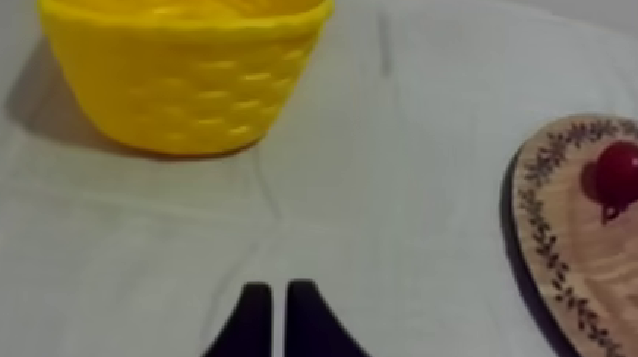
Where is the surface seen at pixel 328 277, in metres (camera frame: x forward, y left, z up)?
(0.344, -0.006, -0.060)

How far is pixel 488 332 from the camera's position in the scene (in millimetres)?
330

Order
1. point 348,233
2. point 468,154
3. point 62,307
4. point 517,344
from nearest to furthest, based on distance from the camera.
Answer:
point 62,307 < point 517,344 < point 348,233 < point 468,154

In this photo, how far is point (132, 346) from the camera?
0.942 feet

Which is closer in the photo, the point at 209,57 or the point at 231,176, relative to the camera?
the point at 209,57

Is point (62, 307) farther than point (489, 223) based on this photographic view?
No

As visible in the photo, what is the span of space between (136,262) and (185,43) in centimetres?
13.4

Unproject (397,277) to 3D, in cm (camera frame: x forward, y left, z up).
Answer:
(35.2, -5.0, -6.2)

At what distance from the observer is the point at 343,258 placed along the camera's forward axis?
35.6 cm

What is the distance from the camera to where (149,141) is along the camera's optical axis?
0.376m

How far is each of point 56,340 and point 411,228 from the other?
238mm

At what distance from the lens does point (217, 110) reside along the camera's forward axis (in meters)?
0.359

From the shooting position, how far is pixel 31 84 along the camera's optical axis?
43.4cm

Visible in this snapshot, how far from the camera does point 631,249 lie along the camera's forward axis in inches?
15.70

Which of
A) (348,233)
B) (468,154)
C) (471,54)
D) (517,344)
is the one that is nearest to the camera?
(517,344)

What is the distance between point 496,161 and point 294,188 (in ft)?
0.567

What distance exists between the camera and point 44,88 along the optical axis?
43.0 cm

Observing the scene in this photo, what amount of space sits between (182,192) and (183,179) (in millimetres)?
12

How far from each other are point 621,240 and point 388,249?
7.89 inches

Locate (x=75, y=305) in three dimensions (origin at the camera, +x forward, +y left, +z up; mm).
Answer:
(299, 140, -73)

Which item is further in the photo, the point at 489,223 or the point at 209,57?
the point at 489,223

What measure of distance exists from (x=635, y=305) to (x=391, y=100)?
0.264 meters

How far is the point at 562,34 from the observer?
2.113ft
